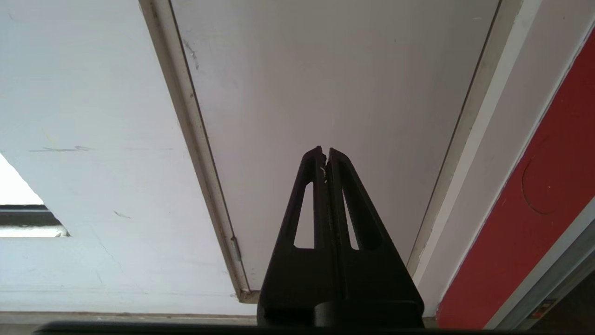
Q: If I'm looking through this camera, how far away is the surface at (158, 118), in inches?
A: About 21.6 in from the camera.
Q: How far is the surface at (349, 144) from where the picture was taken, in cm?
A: Estimated at 60.7 cm.
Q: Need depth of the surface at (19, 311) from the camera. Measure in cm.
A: It's roughly 108.6 cm from the lens.
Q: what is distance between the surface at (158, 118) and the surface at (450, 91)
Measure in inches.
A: About 20.7 in.
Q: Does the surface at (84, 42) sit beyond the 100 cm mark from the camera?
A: no
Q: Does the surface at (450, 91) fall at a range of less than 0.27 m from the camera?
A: no
